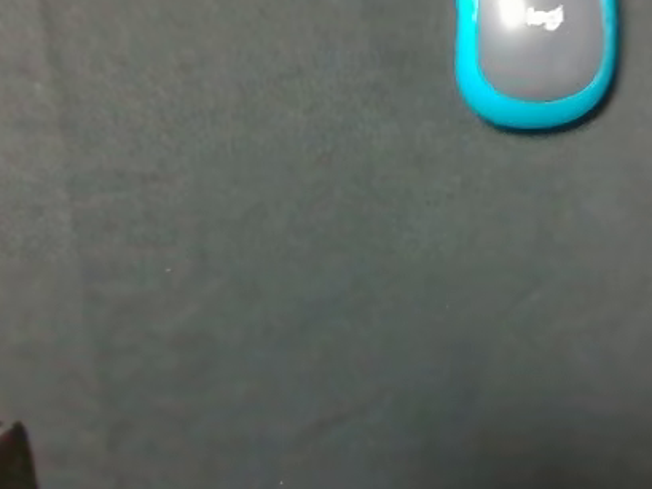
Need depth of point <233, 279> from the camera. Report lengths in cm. 35.0 cm
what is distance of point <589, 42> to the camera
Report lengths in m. 0.319 m
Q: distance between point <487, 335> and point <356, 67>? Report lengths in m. 0.109 m
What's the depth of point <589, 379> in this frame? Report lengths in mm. 350 mm
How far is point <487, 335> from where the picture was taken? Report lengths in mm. 350 mm
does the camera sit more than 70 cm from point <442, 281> no
